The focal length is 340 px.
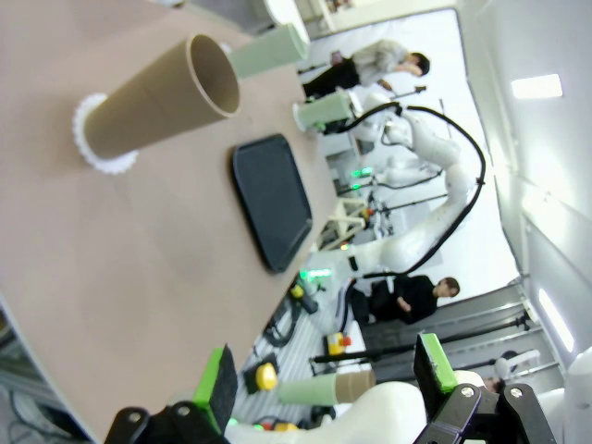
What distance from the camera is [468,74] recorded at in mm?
3233

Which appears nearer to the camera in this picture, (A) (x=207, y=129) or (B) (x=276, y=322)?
(A) (x=207, y=129)

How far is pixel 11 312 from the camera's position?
19.5 centimetres

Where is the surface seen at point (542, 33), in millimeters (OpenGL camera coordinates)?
(2107, 1657, -1964)

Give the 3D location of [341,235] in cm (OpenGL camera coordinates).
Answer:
(31.8, -5.8, -235.1)

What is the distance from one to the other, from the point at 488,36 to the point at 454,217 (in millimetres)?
3286

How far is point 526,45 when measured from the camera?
2.299m

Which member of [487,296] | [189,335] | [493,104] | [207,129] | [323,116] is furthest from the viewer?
[487,296]

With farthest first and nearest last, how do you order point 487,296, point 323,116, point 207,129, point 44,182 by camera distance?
1. point 487,296
2. point 323,116
3. point 207,129
4. point 44,182

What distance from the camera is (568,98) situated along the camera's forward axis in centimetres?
200.8

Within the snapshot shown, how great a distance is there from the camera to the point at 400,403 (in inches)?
17.55

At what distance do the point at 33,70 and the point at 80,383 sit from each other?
0.308 metres

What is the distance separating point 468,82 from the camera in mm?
3249

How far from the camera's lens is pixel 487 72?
10.420ft

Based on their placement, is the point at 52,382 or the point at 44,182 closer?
the point at 52,382

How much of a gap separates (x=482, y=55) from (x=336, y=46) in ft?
5.628

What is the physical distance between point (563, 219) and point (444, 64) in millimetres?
2097

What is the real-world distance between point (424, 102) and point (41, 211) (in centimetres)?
379.2

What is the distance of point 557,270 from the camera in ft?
9.876

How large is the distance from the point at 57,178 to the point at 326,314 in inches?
46.69

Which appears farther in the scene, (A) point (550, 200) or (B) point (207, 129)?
(A) point (550, 200)

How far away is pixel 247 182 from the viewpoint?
633 millimetres

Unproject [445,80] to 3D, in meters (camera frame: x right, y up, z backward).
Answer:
(1.647, 1.628, -3.232)
